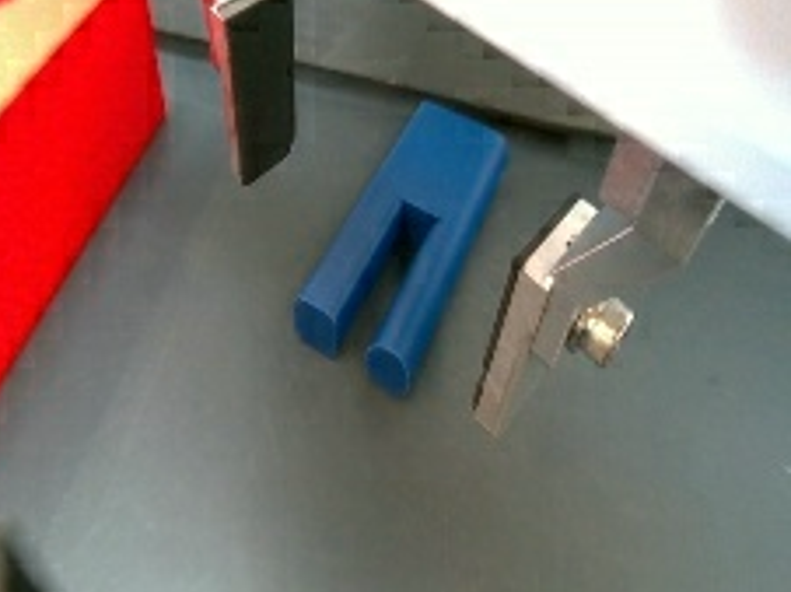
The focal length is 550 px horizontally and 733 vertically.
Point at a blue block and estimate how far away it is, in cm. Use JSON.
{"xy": [435, 187], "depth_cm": 19.6}
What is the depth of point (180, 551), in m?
0.142
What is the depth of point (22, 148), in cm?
15.8
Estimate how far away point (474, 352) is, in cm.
18.0
